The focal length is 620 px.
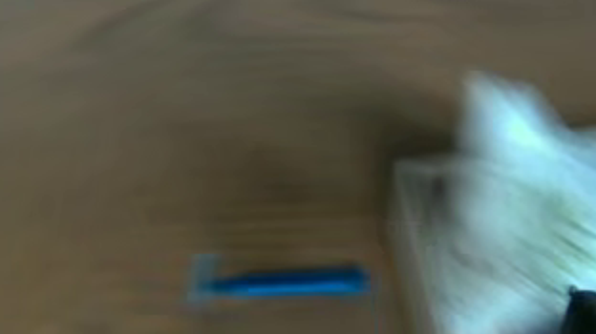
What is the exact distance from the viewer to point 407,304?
40.5cm

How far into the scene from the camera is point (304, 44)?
50.5 cm

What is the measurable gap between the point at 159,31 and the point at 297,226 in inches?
8.42

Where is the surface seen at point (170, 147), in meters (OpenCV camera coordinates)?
(-0.097, -0.015, 0.467)

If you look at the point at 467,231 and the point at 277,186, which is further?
the point at 277,186

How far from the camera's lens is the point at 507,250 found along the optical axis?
26.3 centimetres

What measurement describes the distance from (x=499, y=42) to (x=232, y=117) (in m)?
0.219

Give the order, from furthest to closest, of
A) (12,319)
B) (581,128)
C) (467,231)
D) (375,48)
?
(375,48) > (581,128) > (12,319) > (467,231)

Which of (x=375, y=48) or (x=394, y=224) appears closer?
(x=394, y=224)

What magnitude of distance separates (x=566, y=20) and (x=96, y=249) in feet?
1.321

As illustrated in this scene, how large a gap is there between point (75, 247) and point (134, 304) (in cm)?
6.3

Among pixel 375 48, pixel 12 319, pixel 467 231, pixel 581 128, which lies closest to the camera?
pixel 467 231

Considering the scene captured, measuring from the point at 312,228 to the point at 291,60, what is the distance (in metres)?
0.145

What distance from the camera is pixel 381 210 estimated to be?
17.14 inches

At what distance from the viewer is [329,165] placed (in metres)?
0.454

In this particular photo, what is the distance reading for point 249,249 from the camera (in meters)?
0.427

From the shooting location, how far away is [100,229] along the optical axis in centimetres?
43.8

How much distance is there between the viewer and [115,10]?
21.01 inches

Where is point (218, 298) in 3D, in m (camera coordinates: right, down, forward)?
(-0.052, 0.085, 0.412)

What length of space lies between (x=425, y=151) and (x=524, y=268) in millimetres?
199

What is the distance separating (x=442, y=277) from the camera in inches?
12.39

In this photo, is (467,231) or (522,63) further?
(522,63)

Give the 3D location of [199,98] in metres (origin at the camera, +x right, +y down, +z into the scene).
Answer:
(-0.078, -0.055, 0.486)
